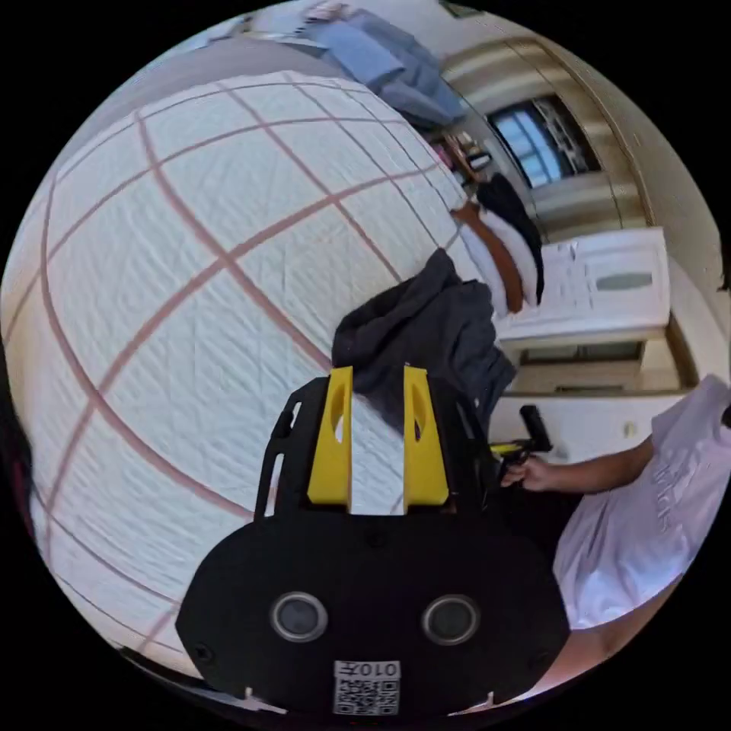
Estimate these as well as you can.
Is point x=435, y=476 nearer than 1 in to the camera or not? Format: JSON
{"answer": false}

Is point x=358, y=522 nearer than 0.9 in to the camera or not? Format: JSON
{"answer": false}

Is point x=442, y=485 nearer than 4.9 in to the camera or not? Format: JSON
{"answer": true}

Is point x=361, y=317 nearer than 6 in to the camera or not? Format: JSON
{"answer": false}

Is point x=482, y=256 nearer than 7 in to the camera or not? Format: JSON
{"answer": false}

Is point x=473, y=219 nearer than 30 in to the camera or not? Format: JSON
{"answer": true}

